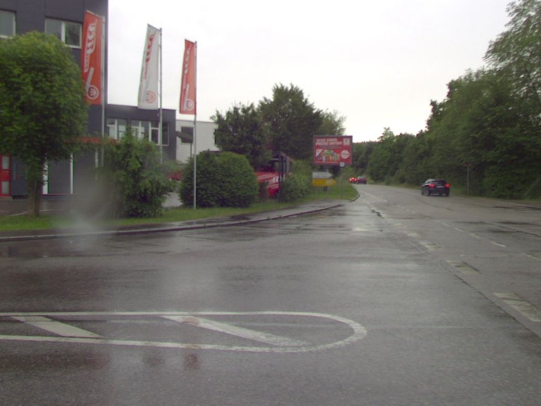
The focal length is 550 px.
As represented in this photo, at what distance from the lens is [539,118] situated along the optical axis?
41211mm

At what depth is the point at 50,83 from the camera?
1720 cm

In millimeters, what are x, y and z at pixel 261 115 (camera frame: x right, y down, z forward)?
(-498, -4589, 29638)

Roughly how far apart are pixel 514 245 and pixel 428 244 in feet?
5.95

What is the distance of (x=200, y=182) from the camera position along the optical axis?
2475 centimetres

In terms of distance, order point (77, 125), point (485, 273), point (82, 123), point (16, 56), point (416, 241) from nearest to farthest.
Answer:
point (485, 273) < point (416, 241) < point (16, 56) < point (77, 125) < point (82, 123)

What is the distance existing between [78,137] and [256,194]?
9306 mm

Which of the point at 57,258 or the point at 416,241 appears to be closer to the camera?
the point at 57,258

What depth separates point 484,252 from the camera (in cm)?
1099

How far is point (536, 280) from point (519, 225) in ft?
38.6

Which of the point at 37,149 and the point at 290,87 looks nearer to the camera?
the point at 37,149

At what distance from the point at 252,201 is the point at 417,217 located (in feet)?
25.3

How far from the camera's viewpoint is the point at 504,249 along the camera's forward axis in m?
11.6

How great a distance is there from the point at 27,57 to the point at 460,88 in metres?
47.0

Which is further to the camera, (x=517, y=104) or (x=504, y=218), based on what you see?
(x=517, y=104)

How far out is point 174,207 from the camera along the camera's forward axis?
26046 millimetres

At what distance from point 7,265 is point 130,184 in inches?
372

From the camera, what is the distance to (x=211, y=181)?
24957 mm

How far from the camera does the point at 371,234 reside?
51.2 ft

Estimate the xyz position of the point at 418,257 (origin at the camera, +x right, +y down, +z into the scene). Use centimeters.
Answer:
(282, 100, 1074)

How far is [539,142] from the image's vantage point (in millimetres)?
40266

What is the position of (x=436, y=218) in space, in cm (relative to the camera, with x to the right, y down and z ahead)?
(658, 57, 2244)

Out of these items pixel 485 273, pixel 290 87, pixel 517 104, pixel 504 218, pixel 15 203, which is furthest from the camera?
pixel 290 87
